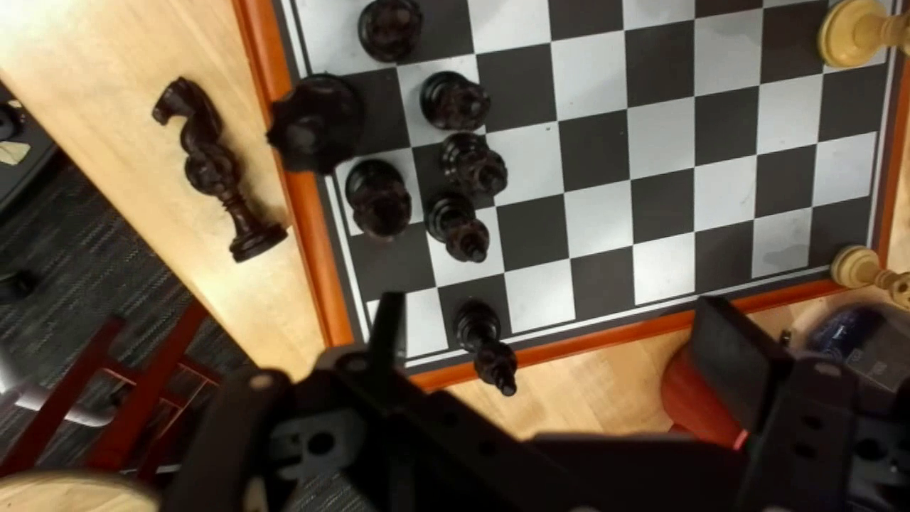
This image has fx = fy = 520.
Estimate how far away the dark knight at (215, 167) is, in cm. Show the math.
Real size ~ 8.8 cm
Edge pixels: (168, 86), (264, 251)
Size in the image = sqrt((264 - 168)**2 + (251 - 86)**2) = 191 px
Distance from the camera = focal length * real size / size in the image = 520 * 8.8 / 191 = 24.0 cm
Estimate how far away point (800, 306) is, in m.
0.366
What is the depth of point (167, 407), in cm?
133.5
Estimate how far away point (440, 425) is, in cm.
8.8
